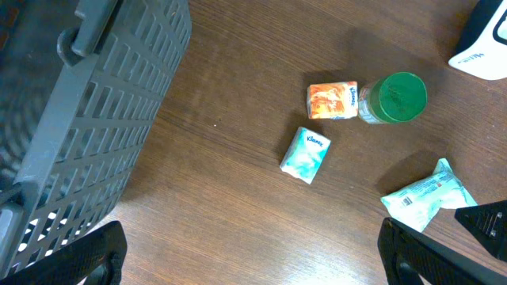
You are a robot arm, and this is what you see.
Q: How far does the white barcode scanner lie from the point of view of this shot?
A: Around 38.3 centimetres.
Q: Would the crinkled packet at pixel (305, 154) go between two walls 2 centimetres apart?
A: No.
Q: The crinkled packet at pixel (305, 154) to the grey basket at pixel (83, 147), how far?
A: Around 28.3 centimetres.
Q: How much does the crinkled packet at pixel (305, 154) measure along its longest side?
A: Around 7.5 centimetres.
